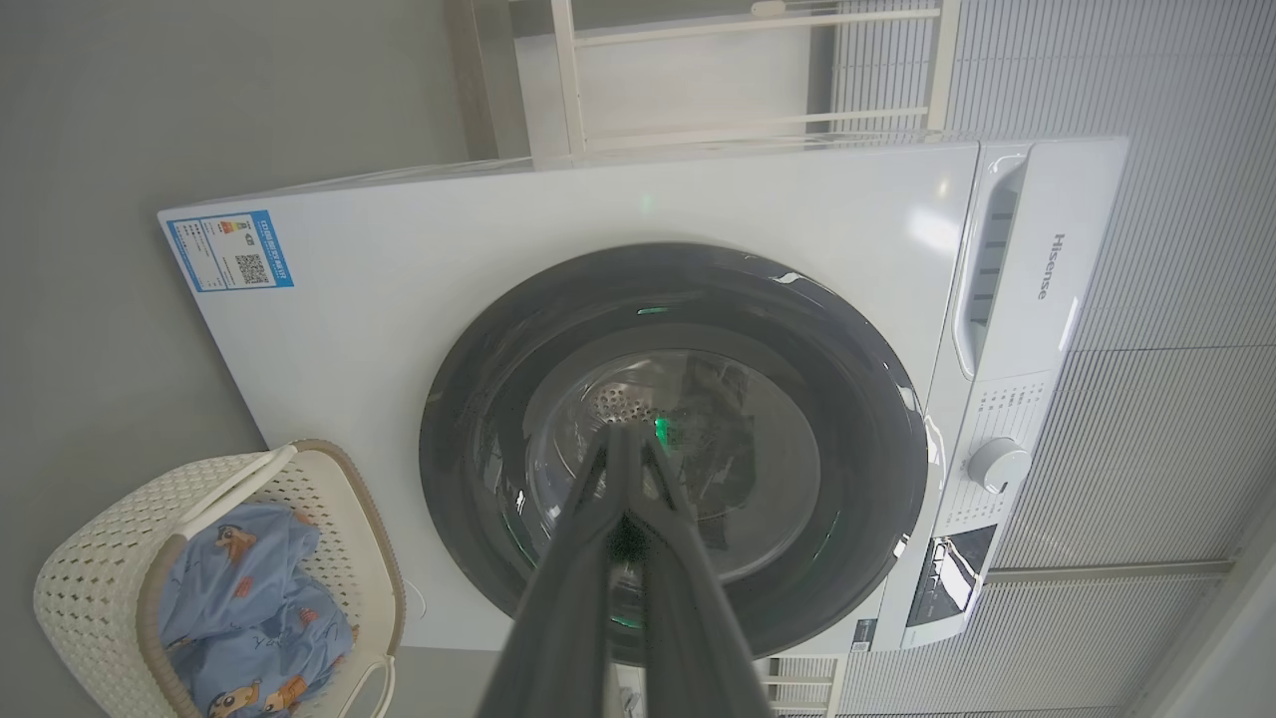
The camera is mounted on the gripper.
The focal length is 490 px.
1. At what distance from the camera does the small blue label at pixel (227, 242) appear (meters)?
0.414 m
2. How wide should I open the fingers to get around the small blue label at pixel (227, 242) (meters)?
0.066 m
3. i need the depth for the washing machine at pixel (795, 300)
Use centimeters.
38.6 cm
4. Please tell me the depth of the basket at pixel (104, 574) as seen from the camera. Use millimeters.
310 mm
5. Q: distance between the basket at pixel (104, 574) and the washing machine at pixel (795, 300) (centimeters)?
52.8 cm
